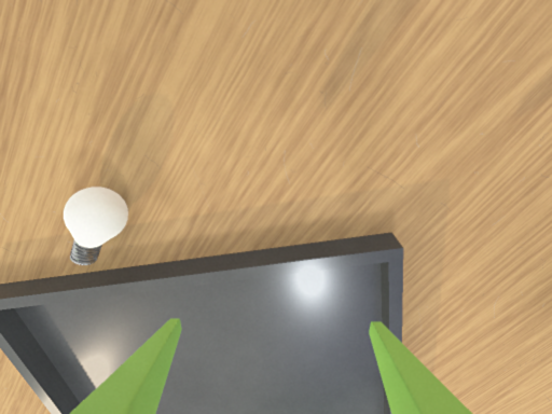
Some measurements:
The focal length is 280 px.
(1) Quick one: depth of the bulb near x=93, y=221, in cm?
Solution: 13.8 centimeters from the camera.
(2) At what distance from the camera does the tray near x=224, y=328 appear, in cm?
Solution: 19.7 centimeters.
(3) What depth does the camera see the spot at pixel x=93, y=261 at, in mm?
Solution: Its depth is about 161 millimeters.
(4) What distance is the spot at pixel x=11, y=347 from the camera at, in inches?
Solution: About 7.4 inches.
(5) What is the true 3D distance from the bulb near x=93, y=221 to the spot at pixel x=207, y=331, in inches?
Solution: ~4.3 inches
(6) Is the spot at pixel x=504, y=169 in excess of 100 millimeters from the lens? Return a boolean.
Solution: true
